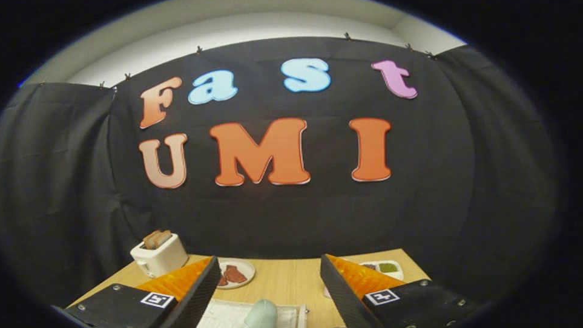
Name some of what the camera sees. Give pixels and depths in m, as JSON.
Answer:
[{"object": "wooden table", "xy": [288, 279], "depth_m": 0.570}, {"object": "white toaster", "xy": [160, 254], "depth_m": 0.476}]

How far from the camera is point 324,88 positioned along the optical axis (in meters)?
0.674

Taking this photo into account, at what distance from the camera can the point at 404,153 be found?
682 millimetres

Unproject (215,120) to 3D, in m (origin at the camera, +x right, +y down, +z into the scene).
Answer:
(-0.279, -0.199, 0.700)

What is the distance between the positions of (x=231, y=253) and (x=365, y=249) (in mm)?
579

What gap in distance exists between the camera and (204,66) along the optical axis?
68.9 centimetres

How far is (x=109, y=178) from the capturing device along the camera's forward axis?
2.322 ft

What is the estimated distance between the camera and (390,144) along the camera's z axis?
26.88 inches

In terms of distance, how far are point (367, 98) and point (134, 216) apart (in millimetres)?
1226

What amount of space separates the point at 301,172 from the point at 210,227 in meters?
0.457

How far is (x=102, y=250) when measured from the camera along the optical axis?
2.017ft

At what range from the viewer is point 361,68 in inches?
25.97

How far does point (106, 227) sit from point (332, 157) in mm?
1189

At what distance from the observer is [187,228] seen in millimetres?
742

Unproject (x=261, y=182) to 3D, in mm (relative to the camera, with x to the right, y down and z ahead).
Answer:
(-109, 76, 706)
